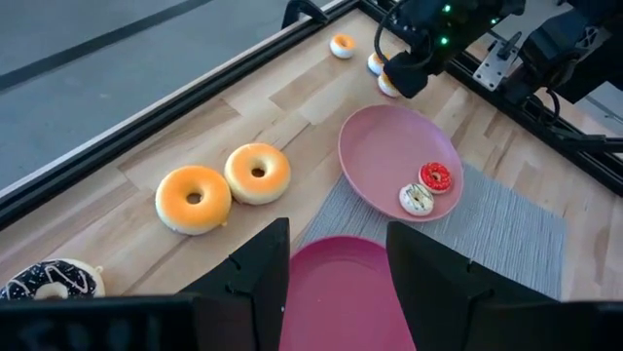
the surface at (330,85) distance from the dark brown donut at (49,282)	45 cm.
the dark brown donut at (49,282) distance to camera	28 cm.
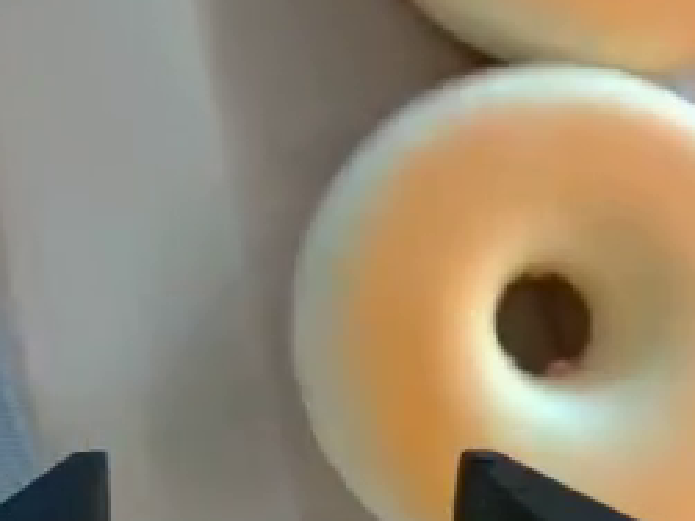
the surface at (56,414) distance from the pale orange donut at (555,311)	9 cm.
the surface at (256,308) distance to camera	17 cm.
